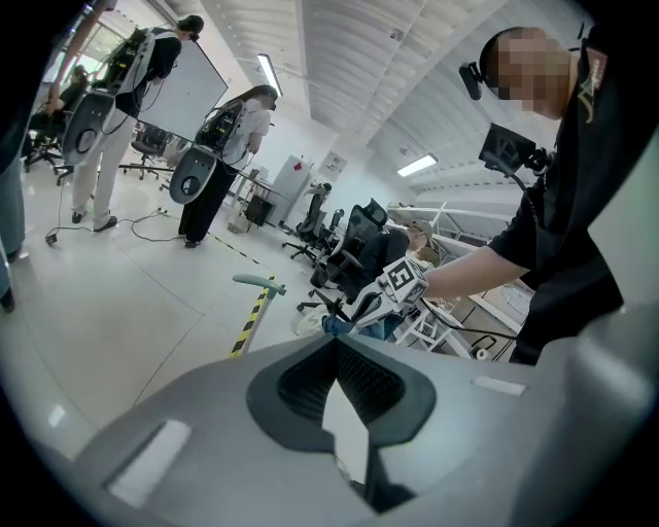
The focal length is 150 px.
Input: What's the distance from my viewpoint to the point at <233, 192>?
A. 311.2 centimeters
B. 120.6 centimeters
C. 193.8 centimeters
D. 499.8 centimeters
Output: A.
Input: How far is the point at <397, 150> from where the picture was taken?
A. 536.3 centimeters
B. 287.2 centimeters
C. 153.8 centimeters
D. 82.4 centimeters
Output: B.
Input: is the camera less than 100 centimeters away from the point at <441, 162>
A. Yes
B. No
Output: B.
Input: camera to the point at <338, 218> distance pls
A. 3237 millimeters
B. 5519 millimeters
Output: A.
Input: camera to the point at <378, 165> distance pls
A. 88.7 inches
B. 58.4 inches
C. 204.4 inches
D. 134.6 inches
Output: D.
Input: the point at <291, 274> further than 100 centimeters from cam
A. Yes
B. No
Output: A.
